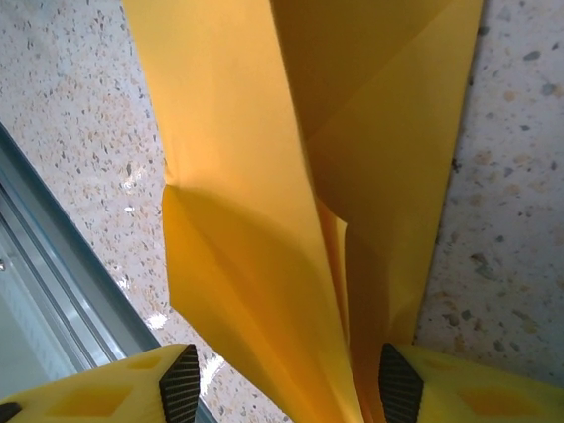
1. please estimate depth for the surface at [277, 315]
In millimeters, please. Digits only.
109
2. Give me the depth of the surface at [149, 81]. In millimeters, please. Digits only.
133
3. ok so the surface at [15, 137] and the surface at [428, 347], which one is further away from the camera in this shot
surface at [15, 137]
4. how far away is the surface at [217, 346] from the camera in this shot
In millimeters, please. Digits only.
112
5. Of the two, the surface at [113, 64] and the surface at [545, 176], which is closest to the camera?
surface at [545, 176]
